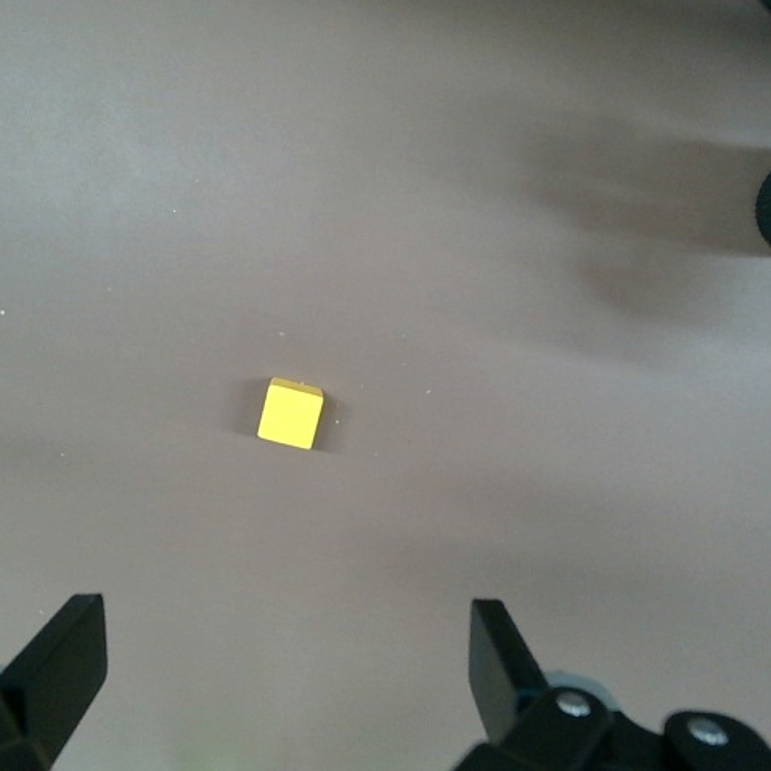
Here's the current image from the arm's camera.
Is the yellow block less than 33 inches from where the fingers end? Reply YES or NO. YES.
